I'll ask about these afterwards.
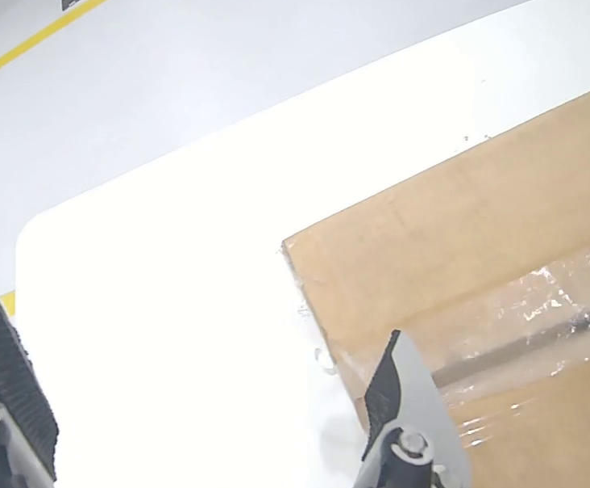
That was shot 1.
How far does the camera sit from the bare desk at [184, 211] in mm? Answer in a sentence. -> It's 499 mm away.
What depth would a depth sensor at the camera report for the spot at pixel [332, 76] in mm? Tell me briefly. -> 1364 mm.
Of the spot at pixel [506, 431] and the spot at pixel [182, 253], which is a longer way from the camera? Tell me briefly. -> Farther: the spot at pixel [182, 253]
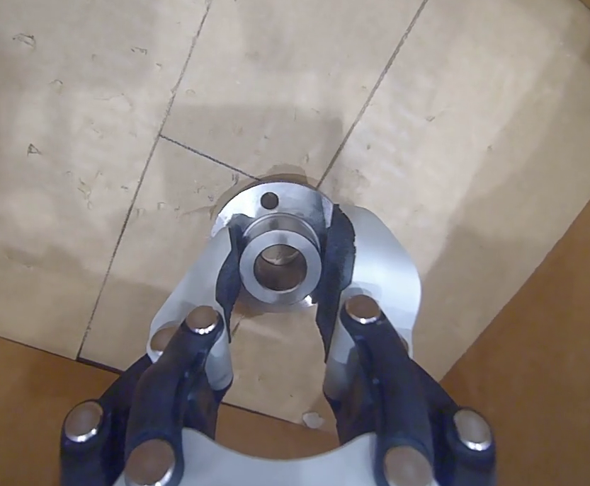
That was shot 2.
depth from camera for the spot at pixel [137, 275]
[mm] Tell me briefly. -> 134 mm or so.
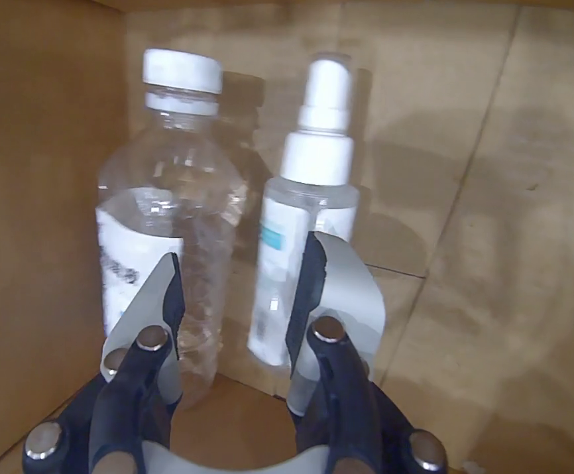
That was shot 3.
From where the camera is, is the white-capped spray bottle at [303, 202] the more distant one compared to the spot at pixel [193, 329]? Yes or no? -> no
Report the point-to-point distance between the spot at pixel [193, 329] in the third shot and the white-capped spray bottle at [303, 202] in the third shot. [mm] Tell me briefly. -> Approximately 85 mm.
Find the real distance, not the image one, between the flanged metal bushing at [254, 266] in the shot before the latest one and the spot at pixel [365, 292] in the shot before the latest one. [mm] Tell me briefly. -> About 38 mm, straight-line.
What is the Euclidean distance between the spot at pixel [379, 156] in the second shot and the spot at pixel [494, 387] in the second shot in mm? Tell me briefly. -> Estimated: 117 mm.
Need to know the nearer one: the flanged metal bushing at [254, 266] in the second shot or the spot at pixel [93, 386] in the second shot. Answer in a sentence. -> I'd say the flanged metal bushing at [254, 266] in the second shot.
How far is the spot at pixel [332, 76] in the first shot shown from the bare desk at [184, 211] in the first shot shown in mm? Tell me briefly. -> 1019 mm
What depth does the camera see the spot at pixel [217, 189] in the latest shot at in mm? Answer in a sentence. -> Its depth is about 130 mm.
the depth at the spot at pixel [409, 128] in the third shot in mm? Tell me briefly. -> Depth: 138 mm.
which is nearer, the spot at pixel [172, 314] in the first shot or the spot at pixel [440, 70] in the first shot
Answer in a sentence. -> The spot at pixel [172, 314] in the first shot is in front.
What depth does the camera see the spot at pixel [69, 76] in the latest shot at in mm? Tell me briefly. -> 139 mm.
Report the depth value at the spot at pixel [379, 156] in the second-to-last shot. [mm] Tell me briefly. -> Somewhere near 126 mm.
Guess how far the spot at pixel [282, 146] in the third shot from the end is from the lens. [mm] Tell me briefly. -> 512 mm.
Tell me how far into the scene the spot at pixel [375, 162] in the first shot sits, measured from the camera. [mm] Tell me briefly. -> Approximately 479 mm.
